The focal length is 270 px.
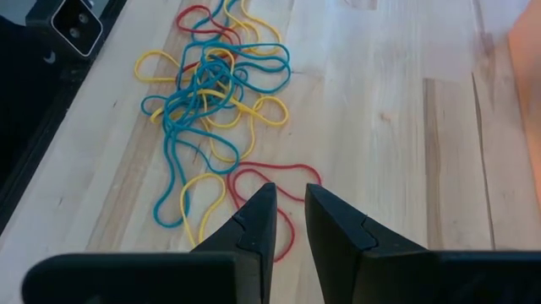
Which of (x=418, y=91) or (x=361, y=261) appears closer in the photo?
(x=361, y=261)

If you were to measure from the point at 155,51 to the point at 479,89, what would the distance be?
30.7 centimetres

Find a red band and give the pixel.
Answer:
(279, 182)

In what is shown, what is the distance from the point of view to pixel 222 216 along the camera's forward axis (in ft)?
0.693

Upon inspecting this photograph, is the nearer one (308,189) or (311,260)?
(308,189)

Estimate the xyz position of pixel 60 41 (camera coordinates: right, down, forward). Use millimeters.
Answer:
(-183, -95, 239)

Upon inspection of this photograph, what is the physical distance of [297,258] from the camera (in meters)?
0.197

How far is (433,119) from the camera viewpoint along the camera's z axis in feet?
0.768

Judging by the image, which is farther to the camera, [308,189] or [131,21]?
[131,21]

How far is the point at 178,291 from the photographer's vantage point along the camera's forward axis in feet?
0.114

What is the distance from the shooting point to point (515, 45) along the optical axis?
251mm

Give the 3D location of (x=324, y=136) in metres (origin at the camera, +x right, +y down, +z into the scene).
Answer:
(0.046, -0.012, 0.233)

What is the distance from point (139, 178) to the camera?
0.742 feet

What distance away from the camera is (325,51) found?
0.267m

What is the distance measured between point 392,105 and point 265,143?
117 millimetres

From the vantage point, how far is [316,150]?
0.749 feet

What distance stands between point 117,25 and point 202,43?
4.03 inches

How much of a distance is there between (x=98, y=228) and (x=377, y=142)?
0.764 feet
